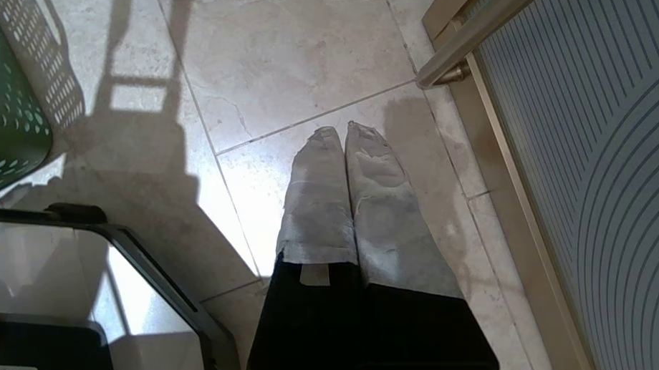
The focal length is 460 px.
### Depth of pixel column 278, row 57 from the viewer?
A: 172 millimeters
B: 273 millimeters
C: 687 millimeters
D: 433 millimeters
C

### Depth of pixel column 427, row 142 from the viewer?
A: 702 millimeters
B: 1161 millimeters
A

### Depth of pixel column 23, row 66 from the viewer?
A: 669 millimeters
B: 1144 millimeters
A

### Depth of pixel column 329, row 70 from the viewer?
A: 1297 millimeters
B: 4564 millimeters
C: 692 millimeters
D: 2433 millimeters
C

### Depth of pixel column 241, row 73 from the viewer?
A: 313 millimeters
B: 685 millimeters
B

